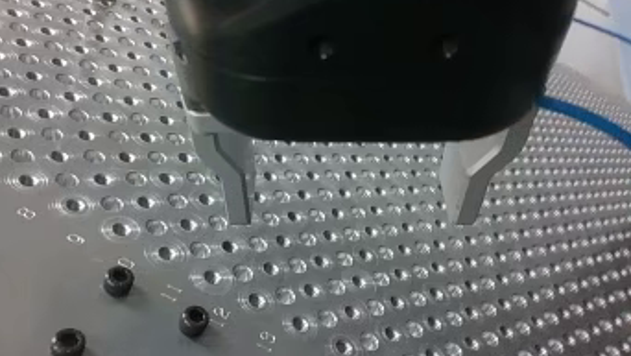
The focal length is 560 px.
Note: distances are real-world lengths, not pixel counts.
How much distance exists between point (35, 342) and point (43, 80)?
0.466 ft

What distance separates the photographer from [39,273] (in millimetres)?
190

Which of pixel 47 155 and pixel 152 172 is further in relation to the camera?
pixel 152 172

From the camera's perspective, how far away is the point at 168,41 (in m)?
0.35

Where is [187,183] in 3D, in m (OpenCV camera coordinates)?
(-0.059, 0.003, 0.257)

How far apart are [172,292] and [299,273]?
60mm

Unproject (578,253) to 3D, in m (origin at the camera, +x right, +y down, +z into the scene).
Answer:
(0.175, 0.051, 0.377)

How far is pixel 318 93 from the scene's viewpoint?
0.09m

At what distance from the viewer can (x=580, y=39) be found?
1161 millimetres

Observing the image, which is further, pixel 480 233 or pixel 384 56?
pixel 480 233

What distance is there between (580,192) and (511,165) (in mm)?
67

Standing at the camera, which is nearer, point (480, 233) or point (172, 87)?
point (172, 87)

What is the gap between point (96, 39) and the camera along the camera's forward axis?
318 mm

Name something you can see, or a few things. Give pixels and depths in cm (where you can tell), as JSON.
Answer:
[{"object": "table", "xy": [23, 249], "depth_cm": 19.4}, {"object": "cable", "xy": [620, 139]}]

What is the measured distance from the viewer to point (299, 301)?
0.23 meters

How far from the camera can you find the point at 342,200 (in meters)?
0.30

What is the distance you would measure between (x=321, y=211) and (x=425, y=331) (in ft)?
0.25

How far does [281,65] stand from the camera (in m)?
0.08
